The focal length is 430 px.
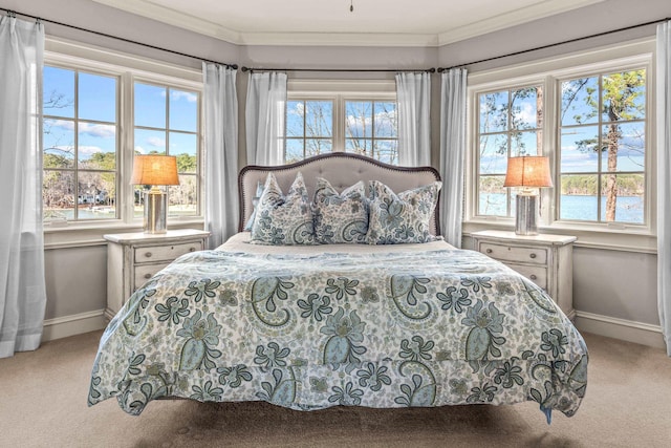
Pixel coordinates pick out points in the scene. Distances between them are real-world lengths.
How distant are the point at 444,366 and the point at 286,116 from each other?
3.29 meters

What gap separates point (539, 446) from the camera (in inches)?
71.0

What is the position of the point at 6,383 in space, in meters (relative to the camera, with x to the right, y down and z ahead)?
(-1.86, 0.90, 2.41)

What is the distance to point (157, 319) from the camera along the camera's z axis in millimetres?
1723

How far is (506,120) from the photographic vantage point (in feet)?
13.4

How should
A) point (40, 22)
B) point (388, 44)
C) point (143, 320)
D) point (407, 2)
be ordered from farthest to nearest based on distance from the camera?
point (388, 44) → point (407, 2) → point (40, 22) → point (143, 320)

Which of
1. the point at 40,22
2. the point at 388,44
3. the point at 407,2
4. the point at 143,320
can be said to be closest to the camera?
the point at 143,320

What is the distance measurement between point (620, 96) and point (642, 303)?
5.34ft

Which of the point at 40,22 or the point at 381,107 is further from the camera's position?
the point at 381,107

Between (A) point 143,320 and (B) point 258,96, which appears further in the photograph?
(B) point 258,96

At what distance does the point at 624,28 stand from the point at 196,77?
3.59m

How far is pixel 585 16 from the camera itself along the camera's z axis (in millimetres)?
3432

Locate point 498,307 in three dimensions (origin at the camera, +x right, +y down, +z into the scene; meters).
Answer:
(0.68, 0.35, 1.79)

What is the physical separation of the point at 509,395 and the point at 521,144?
9.33ft

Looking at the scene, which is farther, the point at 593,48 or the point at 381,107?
the point at 381,107

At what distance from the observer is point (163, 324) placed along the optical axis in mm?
1721

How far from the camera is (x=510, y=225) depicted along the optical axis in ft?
12.9

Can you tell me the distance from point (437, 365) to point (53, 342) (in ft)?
9.42

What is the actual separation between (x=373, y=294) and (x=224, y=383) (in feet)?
2.34

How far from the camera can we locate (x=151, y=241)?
130 inches

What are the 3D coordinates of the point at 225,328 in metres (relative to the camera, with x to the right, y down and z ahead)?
(-0.45, 0.43, 1.74)

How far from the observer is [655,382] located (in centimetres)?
247

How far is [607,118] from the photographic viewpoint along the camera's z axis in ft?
11.3
